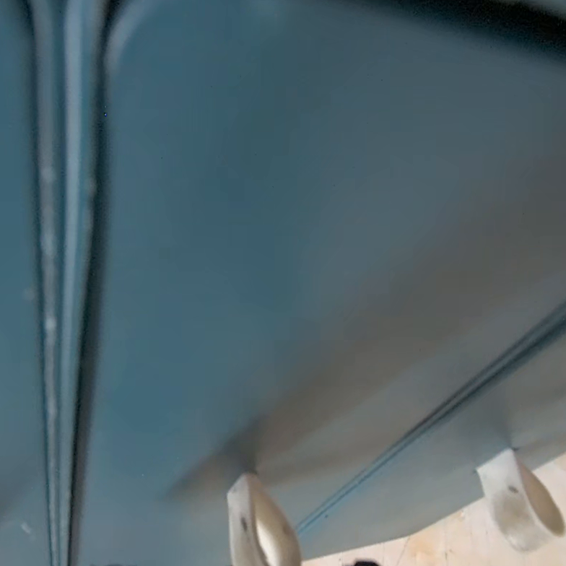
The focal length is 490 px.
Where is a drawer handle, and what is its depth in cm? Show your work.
Location: (263, 546)
Endpoints: (230, 556), (286, 518)
Apparent size = sqrt((286 - 230)**2 + (556 - 518)**2) = 68 px
Actual size ~ 1.4 cm
Distance = focal length * actual size / apparent size = 490 * 1.4 / 68 = 10.1 cm
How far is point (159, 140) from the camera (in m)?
0.039
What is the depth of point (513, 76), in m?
0.041
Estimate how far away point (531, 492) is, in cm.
12.3
